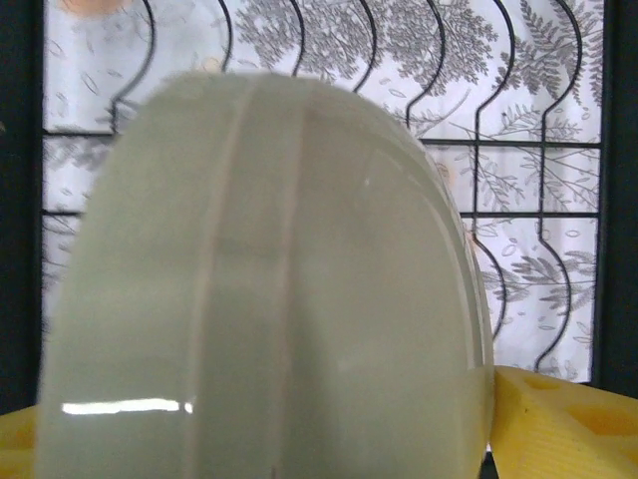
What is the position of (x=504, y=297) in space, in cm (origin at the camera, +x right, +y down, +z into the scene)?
(10.5, 3.4, 22.2)

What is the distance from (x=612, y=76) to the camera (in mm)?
225

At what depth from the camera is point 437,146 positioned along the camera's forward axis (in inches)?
8.59

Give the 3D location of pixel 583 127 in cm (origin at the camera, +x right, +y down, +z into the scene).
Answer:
(15.2, -6.5, 22.4)

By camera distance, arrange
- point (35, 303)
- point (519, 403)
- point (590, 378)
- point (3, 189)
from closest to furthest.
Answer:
point (519, 403), point (3, 189), point (35, 303), point (590, 378)

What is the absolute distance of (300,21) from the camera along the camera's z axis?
212 millimetres

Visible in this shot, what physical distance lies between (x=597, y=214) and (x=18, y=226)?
0.314 m

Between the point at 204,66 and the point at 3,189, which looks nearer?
the point at 3,189

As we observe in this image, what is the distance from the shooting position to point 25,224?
196 millimetres

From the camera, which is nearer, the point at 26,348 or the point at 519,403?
the point at 519,403

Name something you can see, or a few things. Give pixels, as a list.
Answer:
- pale green bowl (269, 299)

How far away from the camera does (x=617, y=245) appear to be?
0.221m

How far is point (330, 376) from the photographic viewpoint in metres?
0.067

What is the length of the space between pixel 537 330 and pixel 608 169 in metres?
0.103

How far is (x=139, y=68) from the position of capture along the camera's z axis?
20.6 centimetres

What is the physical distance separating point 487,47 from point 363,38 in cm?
7.2

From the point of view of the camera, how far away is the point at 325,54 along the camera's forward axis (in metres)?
0.213

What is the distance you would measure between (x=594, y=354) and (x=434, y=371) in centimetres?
20.7
